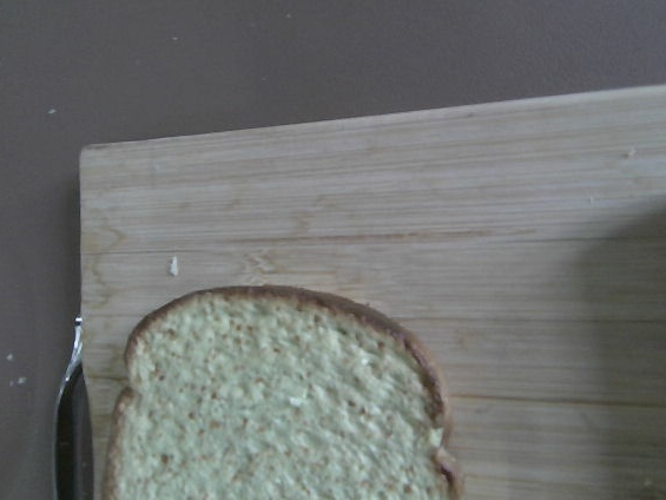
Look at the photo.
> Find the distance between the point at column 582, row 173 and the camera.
Approximately 155 mm.
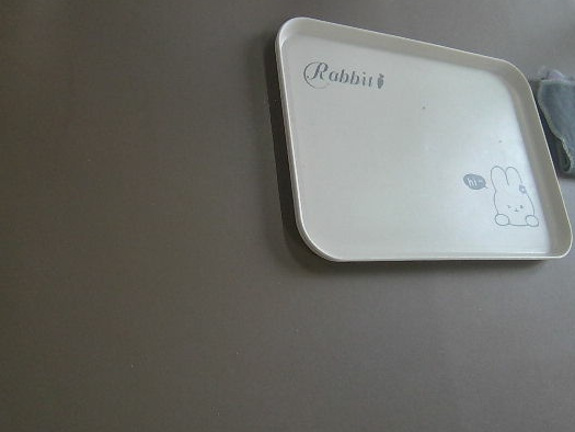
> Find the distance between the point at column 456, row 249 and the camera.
Approximately 460 mm.
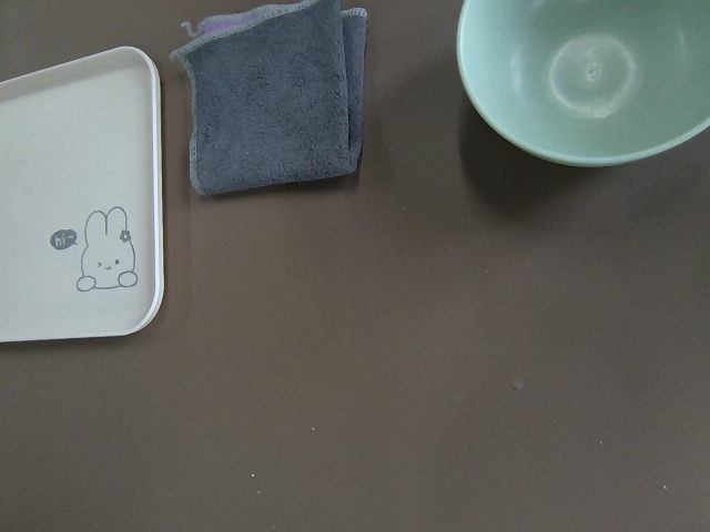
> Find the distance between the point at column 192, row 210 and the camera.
Approximately 375 mm.
